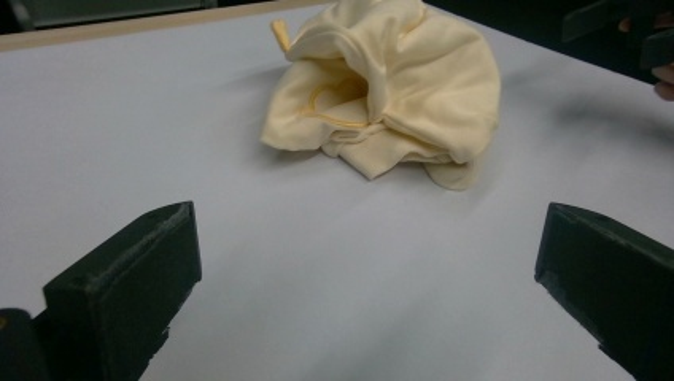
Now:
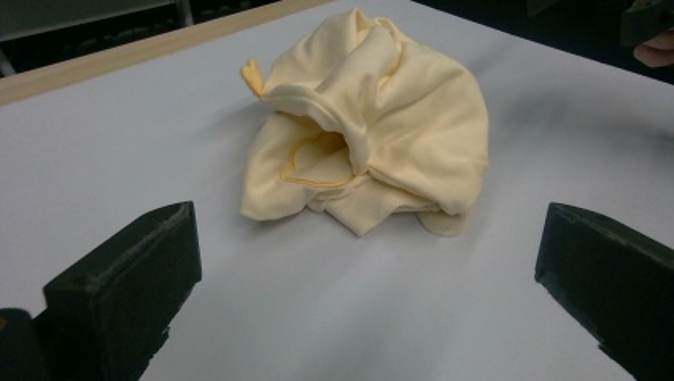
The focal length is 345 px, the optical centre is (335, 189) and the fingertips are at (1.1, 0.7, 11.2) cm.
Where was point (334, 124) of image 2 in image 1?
[357, 58]
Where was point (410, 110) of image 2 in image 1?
[427, 67]
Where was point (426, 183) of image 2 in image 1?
[438, 130]
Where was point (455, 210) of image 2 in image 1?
[463, 157]
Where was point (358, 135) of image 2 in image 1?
[378, 73]
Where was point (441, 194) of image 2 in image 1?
[451, 140]
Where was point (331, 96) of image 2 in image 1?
[357, 30]
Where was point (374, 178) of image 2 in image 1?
[388, 127]
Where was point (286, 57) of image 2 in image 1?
[314, 20]
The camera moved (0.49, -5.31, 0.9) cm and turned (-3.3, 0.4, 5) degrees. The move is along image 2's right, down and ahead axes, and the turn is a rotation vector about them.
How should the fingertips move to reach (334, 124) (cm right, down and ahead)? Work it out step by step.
In image 1: (357, 58)
Lens distortion: small
Corrected for the turn = (357, 58) rotated by (3.3, -0.4, -5) degrees = (342, 33)
Disparity in y = 33 − 124 = -91 px
Pixels from centre = 33 − 189 = -156 px
Depth = (focal length × move down − pixels from centre × move ahead) / disparity = (345 × (-5.31) − (-156) × 0.9) / (-91) = (-1831.95 − (-140.4)) / (-91) = -1691.55 / (-91) = 18.6 cm
Right of the camera = (x − centre x) × depth / focal length = (334 − 335) × 18.6 / 345 = -0.1 cm
Down from the camera = (y − centre y) × depth / focal length = (124 − 189) × 18.6 / 345 = -3.5 cm
From the fingertips = (right, down, depth) − fingertips = (-0.1, -3.5, 18.6) − (1.1, 0.7, 11.2) = (-1.2, -4.2, 7.4) cm
Is that point where the fingertips would close? no
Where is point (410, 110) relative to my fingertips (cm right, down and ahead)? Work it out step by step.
In image 1: (427, 67)
Lens distortion: small
Corrected for the turn = (427, 67) rotated by (3.3, -0.4, -5) degrees = (414, 37)
Disparity in y = 37 − 110 = -73 px
Pixels from centre = 37 − 189 = -152 px
Depth = (focal length × move down − pixels from centre × move ahead) / disparity = (345 × (-5.31) − (-152) × 0.9) / (-73) = (-1831.95 − (-136.8)) / (-73) = -1695.15 / (-73) = 23.2 cm
Right of the camera = (x − centre x) × depth / focal length = (410 − 335) × 23.2 / 345 = 5.0 cm
Down from the camera = (y − centre y) × depth / focal length = (110 − 189) × 23.2 / 345 = -5.3 cm
From the fingertips = (right, down, depth) − fingertips = (5.0, -5.3, 23.2) − (1.1, 0.7, 11.2) = (3.9, -6.0, 12.0) cm
Is that point where the fingertips would close? no
